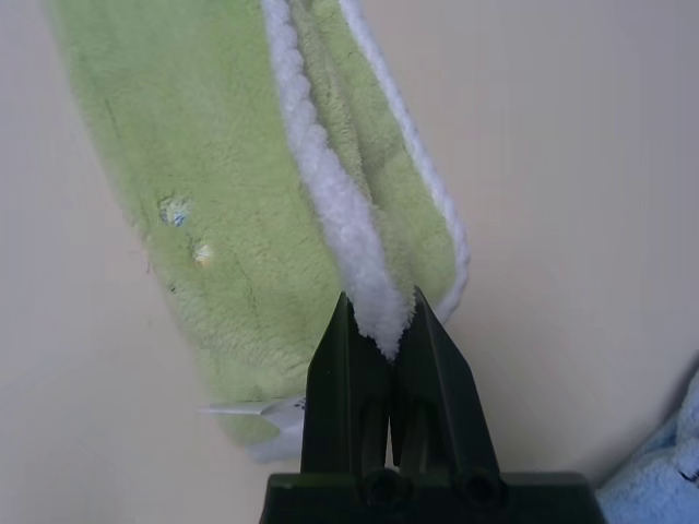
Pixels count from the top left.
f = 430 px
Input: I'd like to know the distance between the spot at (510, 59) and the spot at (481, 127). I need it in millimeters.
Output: 33 mm
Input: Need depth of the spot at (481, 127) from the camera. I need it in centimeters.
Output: 18.3 cm
